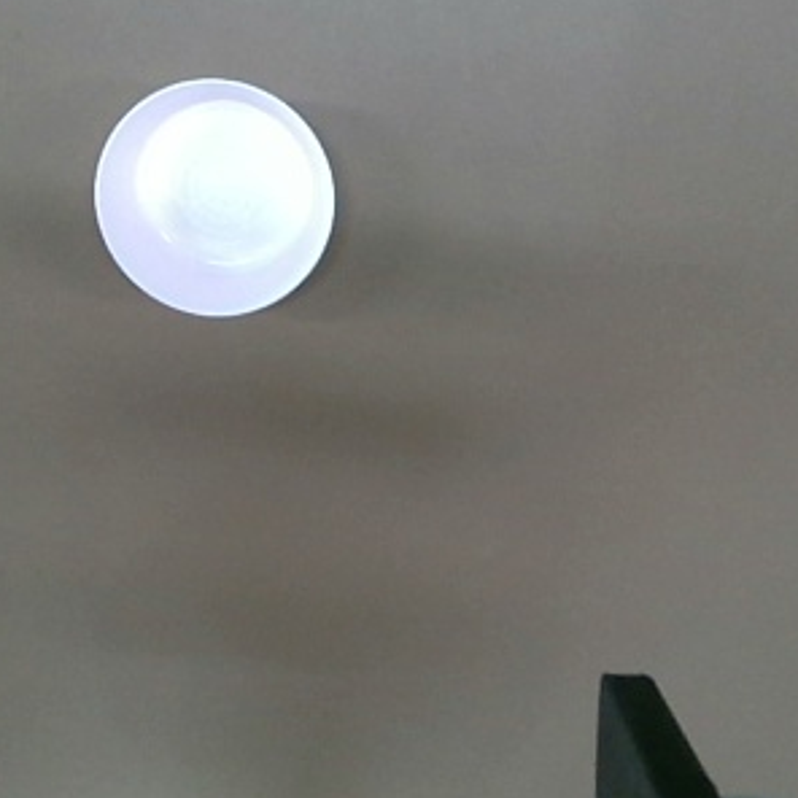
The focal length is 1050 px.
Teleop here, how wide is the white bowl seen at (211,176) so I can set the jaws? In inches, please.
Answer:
4.9 in
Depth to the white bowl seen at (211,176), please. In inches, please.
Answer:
22.3 in
